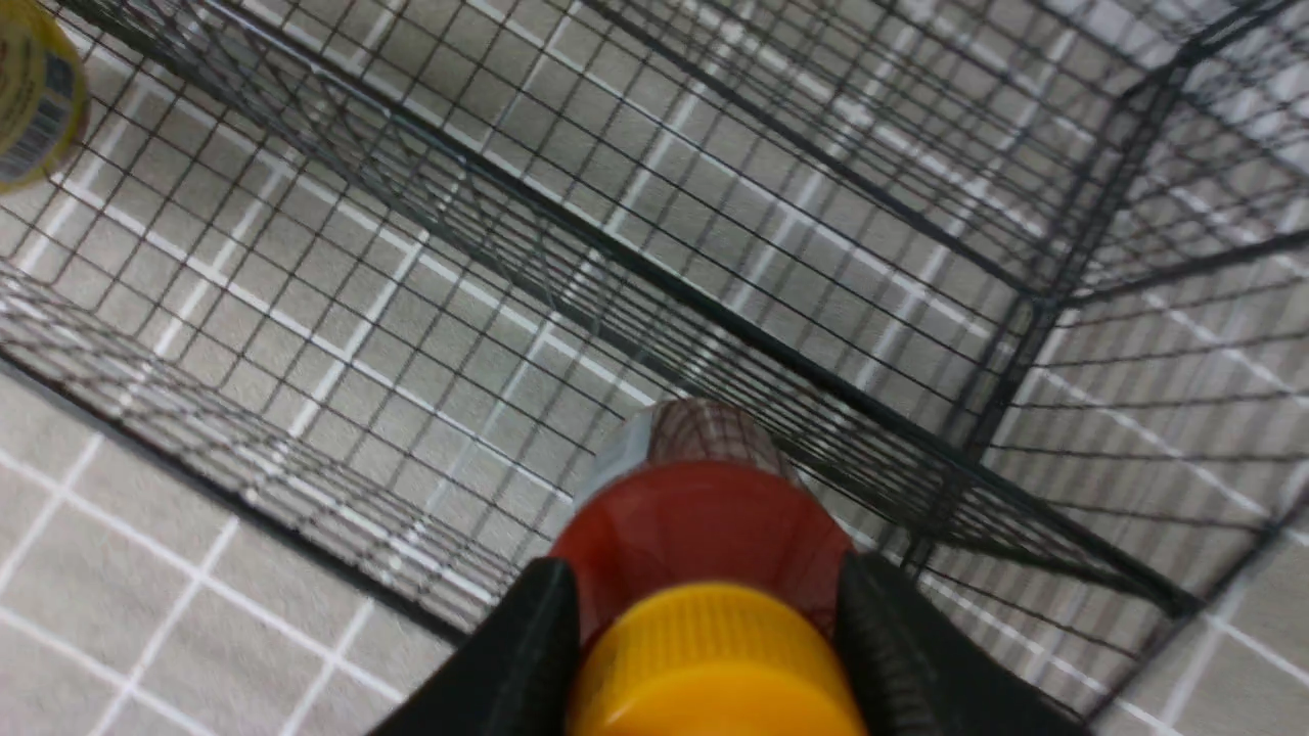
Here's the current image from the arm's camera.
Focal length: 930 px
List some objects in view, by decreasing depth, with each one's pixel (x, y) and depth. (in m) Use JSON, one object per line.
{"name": "black wire basket", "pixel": [1019, 290], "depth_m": 0.311}
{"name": "yellow container", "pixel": [44, 103], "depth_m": 0.223}

